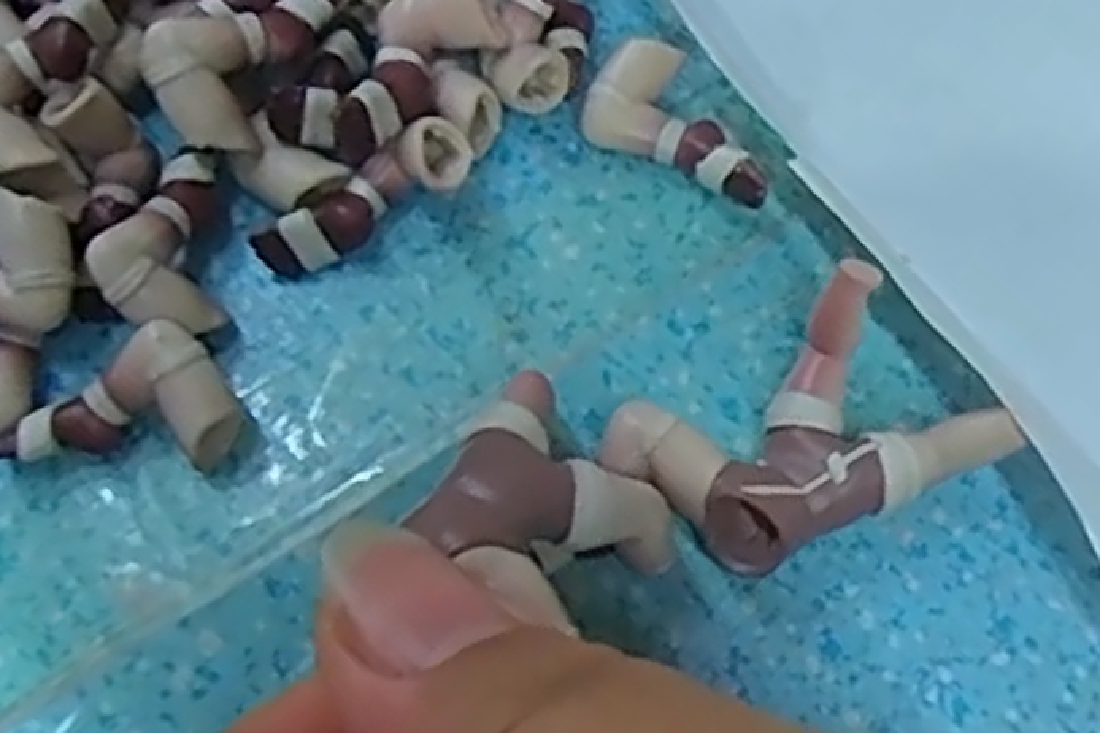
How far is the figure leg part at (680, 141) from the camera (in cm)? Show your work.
Edges: (580, 109), (769, 186)
Real size ≈ 2.7 cm
Size in pixels = √((769 − 580)² + (186 − 109)²) = 204 px
Focal length ≈ 1220 px
Depth = focal length × real size ÷ size in pixels = 1220 × 2.7 ÷ 204 = 16.1 cm
